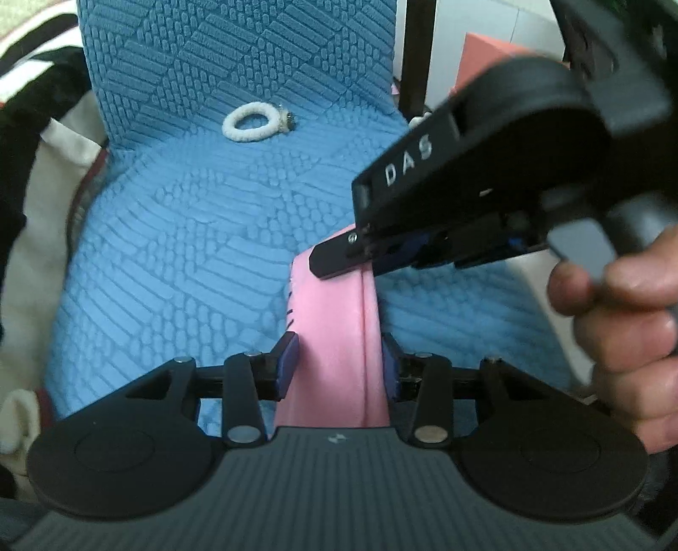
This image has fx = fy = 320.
**Question:** I'd like the distance from the camera to the spot at column 179, row 83. Give it in millimeters. No need to be exact.
**Answer:** 306 millimetres

**Question:** How far away from the viewer does the spot at column 501, row 279 sit? Give it in millimeters. No need to be exact.
**Answer:** 237 millimetres

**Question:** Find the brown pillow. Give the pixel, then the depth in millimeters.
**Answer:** There isn't a brown pillow in this view.

**Question:** Can you see the blue textured cushion? Reply YES or NO.
**Answer:** YES

